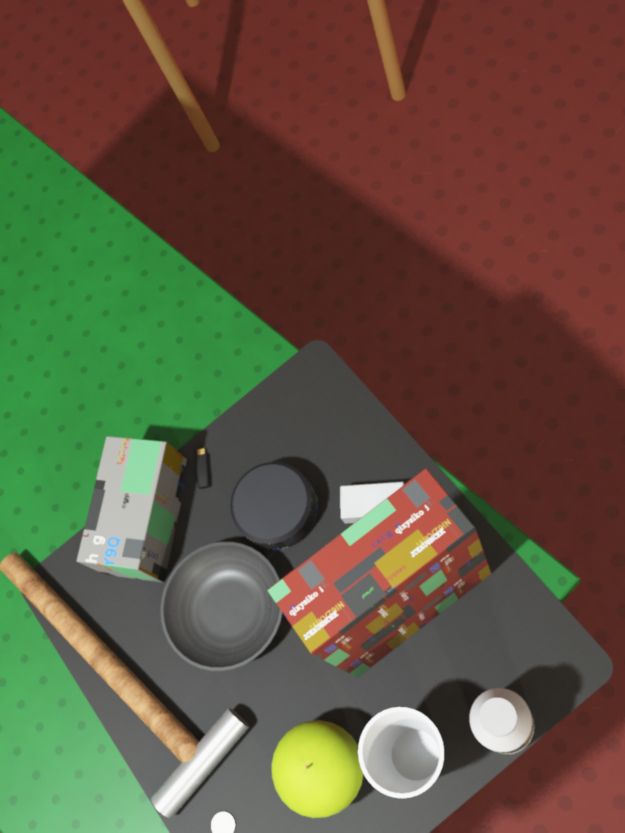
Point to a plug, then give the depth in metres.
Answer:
(203,469), 1.068 metres

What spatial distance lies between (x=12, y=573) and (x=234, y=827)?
13.70 inches

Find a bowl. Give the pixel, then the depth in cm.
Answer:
[220,606], 101.7 cm

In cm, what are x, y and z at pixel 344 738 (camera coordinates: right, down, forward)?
(2.9, 28.6, 89.6)

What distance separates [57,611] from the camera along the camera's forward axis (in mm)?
1033

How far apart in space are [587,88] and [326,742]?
1.410 meters

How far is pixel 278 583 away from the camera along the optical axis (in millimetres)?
814

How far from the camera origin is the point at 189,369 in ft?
3.686

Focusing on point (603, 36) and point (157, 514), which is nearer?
point (157, 514)

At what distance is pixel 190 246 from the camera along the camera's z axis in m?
1.944

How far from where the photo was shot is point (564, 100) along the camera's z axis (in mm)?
1861

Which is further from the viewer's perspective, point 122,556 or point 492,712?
point 122,556

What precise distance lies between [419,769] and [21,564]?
1.515 ft

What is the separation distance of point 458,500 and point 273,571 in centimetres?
19.7

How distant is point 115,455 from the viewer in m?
1.027

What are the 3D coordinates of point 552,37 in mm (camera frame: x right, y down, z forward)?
(457, -719, 1913)

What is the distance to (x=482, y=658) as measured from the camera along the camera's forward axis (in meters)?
0.945

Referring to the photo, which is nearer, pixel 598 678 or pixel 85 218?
pixel 598 678

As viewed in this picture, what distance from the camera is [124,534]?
39.19 inches
